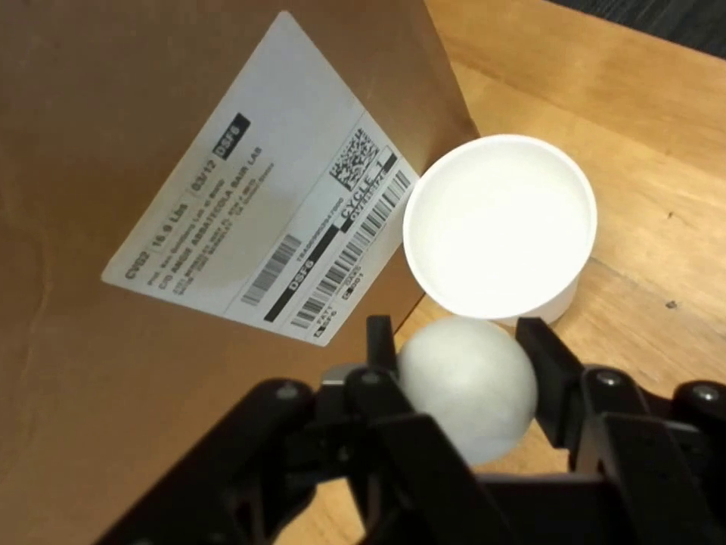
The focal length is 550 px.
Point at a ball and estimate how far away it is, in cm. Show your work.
Pixel: (466, 373)
Endpoints: (422, 330), (523, 435)
Size in pixels = √((523 - 422)² + (435 - 330)²) = 146 px
Actual size ≈ 3.8 cm
Depth = focal length × actual size / size in pixels = 550 × 3.8 / 146 = 14.3 cm
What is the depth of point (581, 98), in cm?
36.7
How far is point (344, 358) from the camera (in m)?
0.334
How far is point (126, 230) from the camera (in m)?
0.170
